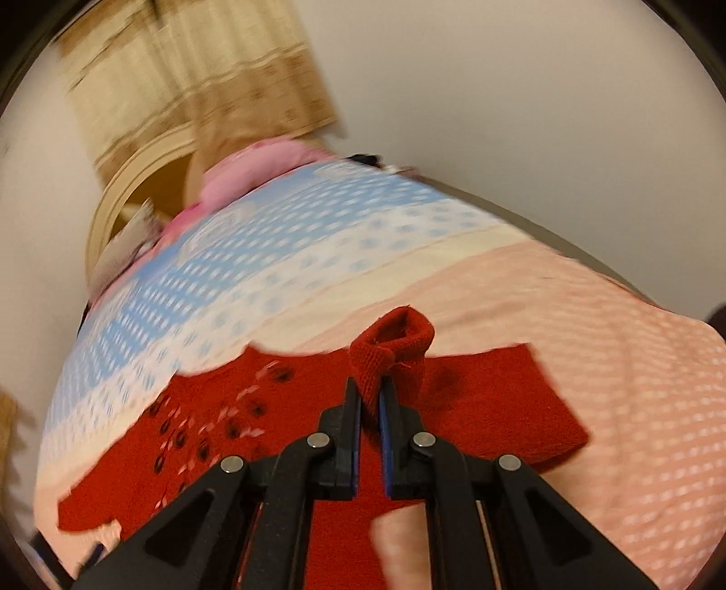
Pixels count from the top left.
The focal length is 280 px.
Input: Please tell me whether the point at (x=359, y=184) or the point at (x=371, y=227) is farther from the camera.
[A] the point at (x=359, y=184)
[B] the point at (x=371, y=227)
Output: A
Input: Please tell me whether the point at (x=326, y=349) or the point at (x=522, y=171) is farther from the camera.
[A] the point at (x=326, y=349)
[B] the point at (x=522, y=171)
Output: B
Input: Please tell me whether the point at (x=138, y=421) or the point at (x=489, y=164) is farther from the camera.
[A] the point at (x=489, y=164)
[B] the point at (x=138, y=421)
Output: A
